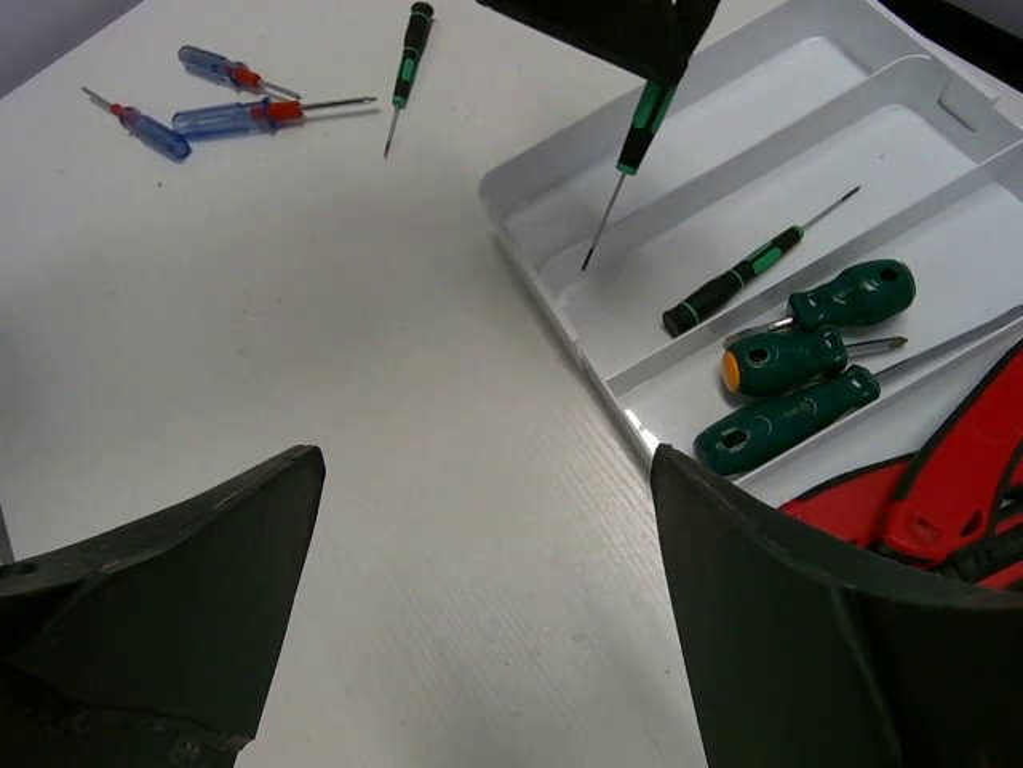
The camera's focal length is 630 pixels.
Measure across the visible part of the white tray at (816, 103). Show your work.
Actual size ≈ 27.5 cm
Edges: (566, 344), (991, 102)
Apparent size = √((991 - 566)² + (344 - 102)²) = 489 px
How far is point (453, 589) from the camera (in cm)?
34.7
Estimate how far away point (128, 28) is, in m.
0.621
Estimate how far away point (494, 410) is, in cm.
38.1
